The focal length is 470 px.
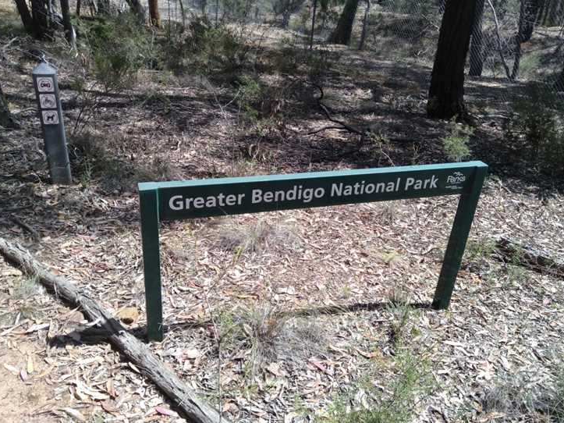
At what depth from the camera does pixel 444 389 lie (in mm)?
2754

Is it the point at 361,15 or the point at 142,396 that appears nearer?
the point at 142,396

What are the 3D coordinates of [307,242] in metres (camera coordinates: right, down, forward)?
(0.23, 0.27, 4.16)

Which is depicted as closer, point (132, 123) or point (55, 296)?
point (55, 296)

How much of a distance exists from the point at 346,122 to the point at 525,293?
4143 mm

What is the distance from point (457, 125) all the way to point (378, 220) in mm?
2279

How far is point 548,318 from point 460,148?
2.12 m

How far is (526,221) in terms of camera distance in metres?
4.86

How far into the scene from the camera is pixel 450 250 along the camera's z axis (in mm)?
3258

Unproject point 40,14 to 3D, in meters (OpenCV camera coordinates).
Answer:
(-5.09, -4.17, 10.10)

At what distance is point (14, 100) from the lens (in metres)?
6.82

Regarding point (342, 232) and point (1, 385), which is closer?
point (1, 385)

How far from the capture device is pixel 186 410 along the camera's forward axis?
2.44 metres

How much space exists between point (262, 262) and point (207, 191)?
1465 millimetres

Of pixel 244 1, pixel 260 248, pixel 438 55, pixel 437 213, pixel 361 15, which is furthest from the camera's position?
pixel 361 15

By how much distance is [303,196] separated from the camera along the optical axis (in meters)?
2.69

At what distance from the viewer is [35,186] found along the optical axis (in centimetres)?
455

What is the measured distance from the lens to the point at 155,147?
5645 mm

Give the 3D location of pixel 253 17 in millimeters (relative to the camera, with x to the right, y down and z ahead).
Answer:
(-1333, -8986, 21858)

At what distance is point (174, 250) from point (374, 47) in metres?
15.4

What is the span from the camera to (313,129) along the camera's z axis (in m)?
6.83

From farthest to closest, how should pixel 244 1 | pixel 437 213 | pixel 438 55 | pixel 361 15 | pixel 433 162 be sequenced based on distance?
pixel 361 15 > pixel 244 1 > pixel 438 55 > pixel 433 162 > pixel 437 213

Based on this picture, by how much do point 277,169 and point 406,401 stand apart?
3.30m
